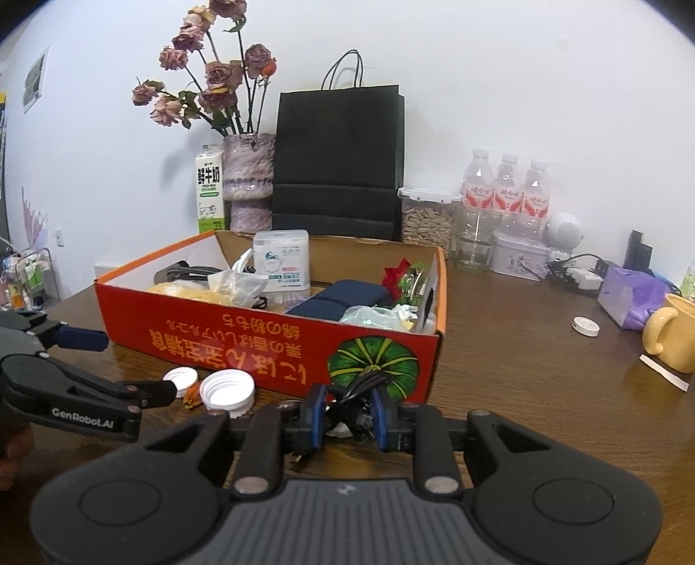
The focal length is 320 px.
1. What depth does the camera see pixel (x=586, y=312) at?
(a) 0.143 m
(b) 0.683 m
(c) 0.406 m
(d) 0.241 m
c
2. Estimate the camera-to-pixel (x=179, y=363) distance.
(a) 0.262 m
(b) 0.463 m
a
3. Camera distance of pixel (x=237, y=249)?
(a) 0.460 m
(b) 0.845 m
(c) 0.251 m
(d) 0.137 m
a
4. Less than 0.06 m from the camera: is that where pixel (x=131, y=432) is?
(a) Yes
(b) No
b
